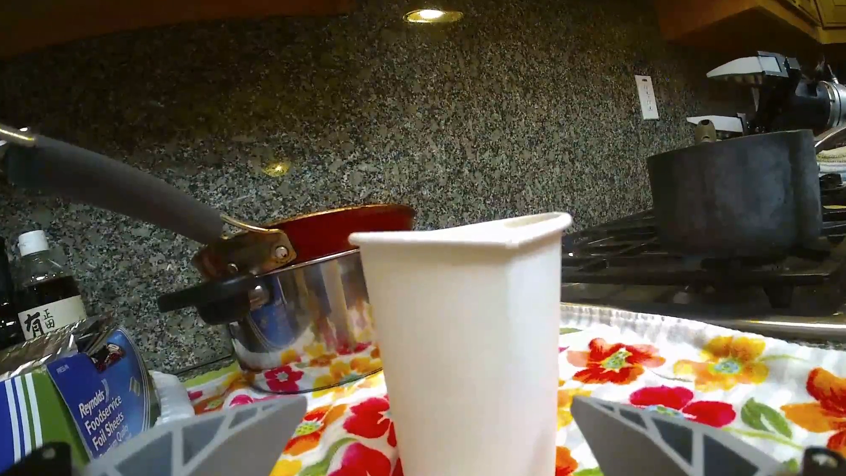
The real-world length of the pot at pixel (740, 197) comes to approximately 14 cm.
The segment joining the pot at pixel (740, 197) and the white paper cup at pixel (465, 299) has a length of 30 cm.
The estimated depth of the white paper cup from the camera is 11 cm.
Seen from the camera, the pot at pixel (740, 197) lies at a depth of 29 cm.
